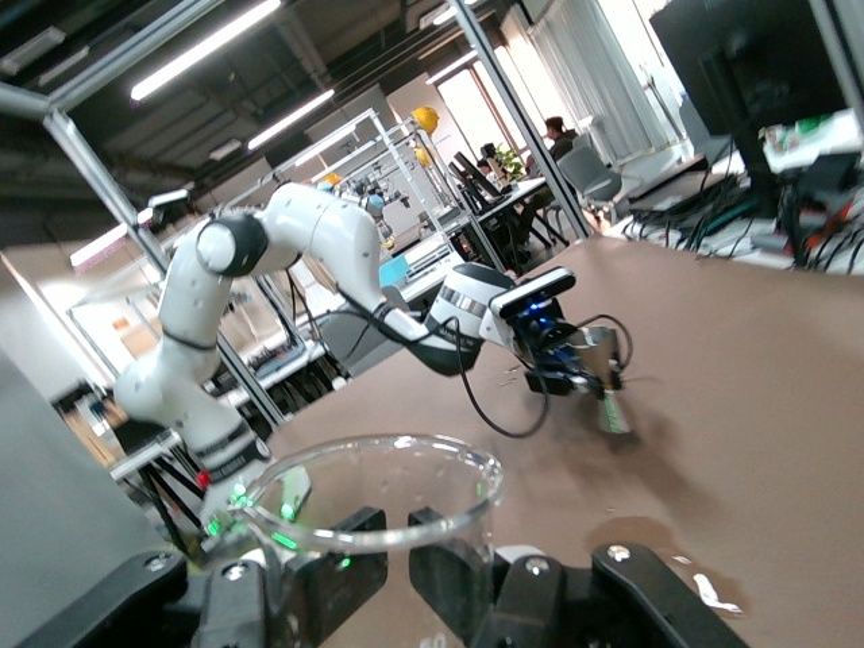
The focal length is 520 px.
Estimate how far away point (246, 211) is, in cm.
84.8
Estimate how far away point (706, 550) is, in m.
0.445
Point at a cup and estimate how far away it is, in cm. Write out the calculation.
Pixel: (388, 563)
Opposite edges: (266, 542), (490, 542)
Size in pixels = 490 − 266 = 224 px
Physical size ≈ 4.6 cm
Depth = focal length × physical size ÷ size in pixels = 520 × 4.6 ÷ 224 = 10.7 cm
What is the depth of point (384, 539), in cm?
10.1
